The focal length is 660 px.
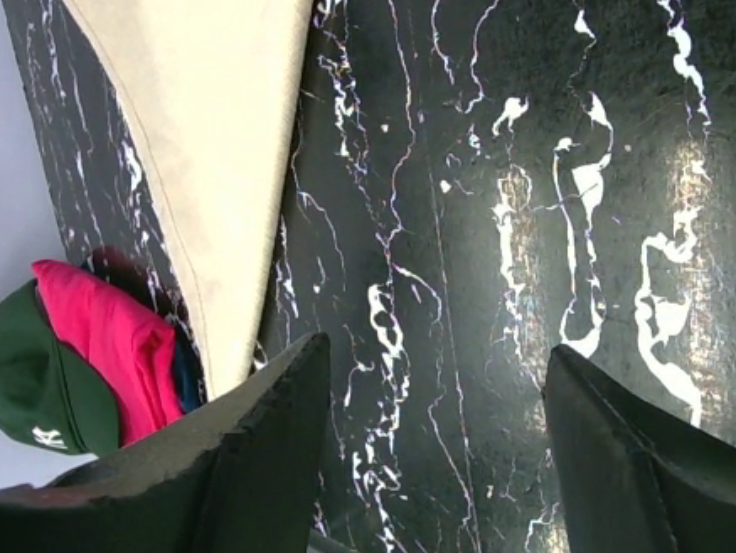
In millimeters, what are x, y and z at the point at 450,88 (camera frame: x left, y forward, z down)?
(-39, 305, -88)

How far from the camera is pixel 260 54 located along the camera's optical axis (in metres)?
0.406

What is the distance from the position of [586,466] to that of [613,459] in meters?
0.019

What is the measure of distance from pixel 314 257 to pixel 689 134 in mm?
248

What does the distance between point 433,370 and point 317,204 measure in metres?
0.123

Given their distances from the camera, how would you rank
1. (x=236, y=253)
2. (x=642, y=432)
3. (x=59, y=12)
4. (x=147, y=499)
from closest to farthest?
1. (x=147, y=499)
2. (x=642, y=432)
3. (x=236, y=253)
4. (x=59, y=12)

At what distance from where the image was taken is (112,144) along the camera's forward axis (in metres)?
0.613

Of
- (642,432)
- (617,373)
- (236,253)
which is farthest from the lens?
(236,253)

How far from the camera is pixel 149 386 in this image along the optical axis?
0.609 meters

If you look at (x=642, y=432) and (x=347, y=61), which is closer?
(x=642, y=432)

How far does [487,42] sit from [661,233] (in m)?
0.112

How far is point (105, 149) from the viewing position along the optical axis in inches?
24.75

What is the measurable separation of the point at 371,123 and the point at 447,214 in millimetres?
67

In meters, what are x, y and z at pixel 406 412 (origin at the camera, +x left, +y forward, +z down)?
(-0.023, 0.390, 0.080)

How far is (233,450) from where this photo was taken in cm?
8.7

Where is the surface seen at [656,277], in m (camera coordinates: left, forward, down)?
(-0.114, 0.250, 0.000)

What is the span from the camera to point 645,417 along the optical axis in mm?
93

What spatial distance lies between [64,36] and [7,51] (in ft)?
0.684

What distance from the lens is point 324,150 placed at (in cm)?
38.6

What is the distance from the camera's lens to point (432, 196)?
332 millimetres

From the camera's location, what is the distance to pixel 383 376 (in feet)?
1.308

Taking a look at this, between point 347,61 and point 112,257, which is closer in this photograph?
point 347,61

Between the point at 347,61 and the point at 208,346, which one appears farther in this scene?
the point at 208,346
